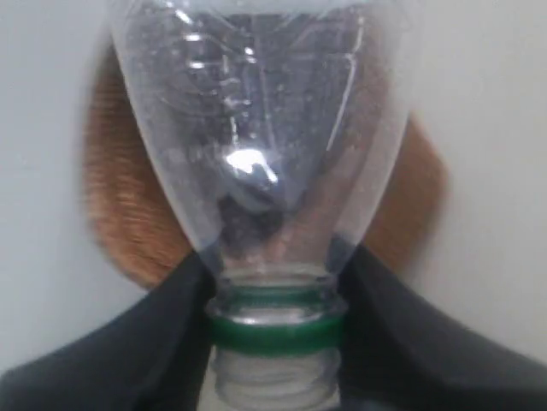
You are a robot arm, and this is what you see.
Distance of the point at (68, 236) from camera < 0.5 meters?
Yes
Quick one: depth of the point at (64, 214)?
Its depth is about 0.33 meters.
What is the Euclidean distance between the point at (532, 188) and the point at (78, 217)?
It comes to 0.38 meters.
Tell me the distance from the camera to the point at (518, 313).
Looks like 0.34 meters.
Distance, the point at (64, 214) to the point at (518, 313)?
Around 0.37 meters, point to point.
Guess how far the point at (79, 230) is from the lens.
I'd say 0.34 meters.
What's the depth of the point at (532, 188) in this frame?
I'd estimate 0.36 meters.
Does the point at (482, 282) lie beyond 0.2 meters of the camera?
Yes
